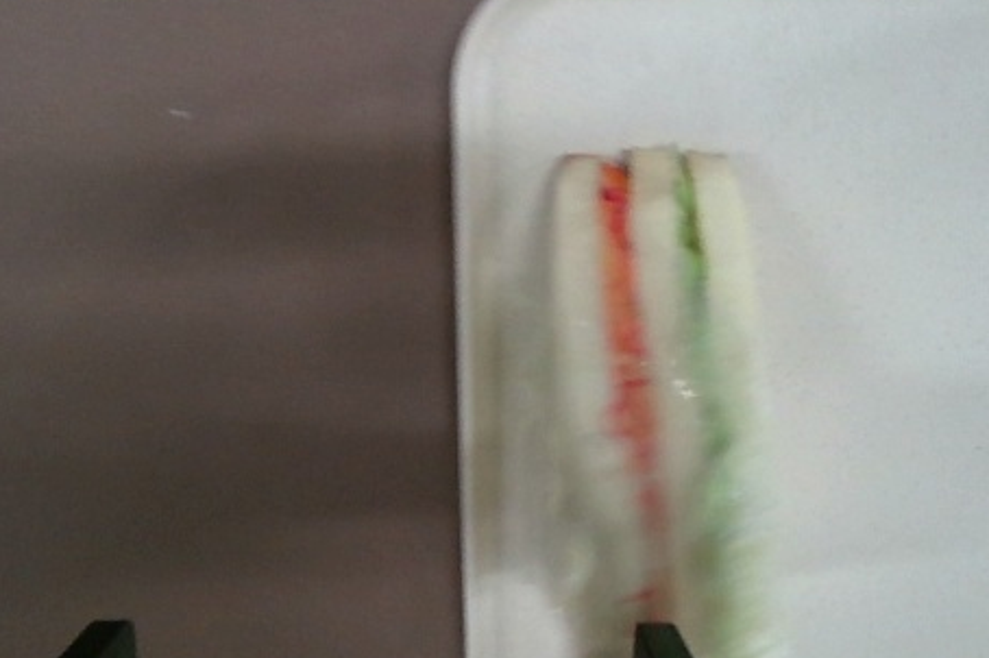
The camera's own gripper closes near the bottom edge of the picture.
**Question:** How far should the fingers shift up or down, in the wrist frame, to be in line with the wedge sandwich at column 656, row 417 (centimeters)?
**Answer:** up by 3.2 centimetres

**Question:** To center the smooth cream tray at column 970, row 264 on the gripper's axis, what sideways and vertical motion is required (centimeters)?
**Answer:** right by 16.5 centimetres, up by 6.6 centimetres

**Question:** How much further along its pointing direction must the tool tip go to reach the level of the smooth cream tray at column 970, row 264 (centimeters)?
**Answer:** approx. 9.6 centimetres

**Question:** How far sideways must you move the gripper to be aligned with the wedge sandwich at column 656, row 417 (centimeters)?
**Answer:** right by 6.1 centimetres

